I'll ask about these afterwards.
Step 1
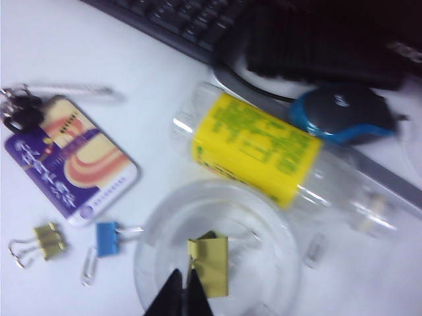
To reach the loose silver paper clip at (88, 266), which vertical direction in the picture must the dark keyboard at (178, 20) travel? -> down
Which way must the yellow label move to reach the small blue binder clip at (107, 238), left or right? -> left
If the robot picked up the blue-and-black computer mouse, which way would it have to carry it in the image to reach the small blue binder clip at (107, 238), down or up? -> down
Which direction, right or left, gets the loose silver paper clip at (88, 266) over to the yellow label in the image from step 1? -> right
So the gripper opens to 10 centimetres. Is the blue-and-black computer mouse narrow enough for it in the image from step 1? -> yes
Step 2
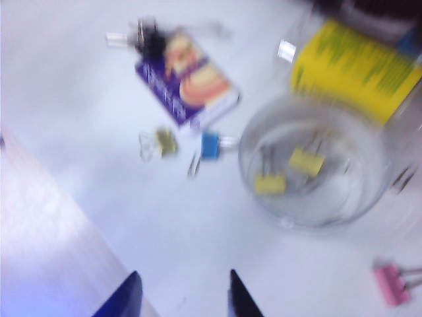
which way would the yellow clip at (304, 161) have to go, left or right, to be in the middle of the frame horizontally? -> left
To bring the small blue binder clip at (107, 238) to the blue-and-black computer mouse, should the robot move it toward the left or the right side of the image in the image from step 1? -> right
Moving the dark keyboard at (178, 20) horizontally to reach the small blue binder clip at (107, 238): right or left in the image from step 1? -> left
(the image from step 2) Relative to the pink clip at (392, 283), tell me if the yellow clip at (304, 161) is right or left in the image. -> left
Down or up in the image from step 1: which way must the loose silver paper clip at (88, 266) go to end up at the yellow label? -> up
